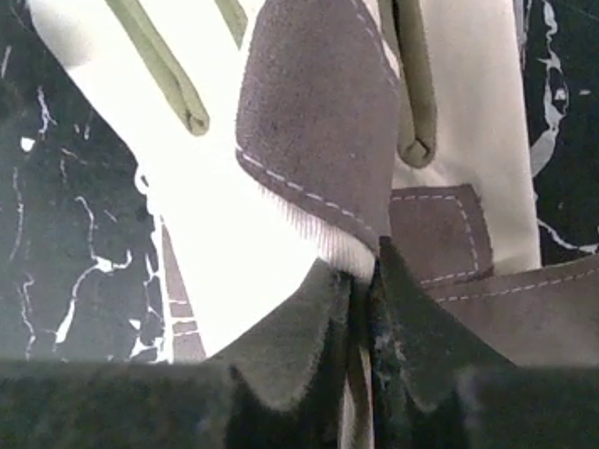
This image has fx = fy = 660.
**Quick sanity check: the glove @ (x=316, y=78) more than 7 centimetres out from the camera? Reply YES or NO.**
YES

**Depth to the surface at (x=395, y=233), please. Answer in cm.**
19.3

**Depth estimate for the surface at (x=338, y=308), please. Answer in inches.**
4.1

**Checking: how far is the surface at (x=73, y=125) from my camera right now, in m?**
0.263

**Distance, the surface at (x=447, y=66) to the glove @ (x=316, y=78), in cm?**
7.1

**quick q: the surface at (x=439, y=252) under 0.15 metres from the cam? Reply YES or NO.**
NO

